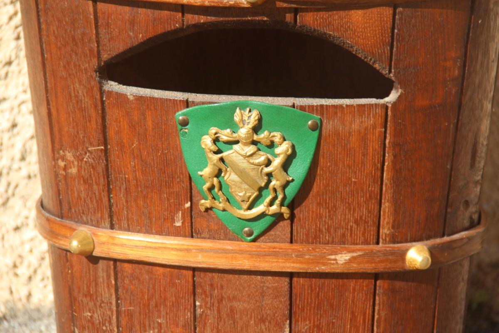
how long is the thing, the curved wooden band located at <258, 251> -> 28.5 cm
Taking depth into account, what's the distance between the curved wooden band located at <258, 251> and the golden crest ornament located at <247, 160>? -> 6.3 cm
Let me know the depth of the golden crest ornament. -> 61.8 cm
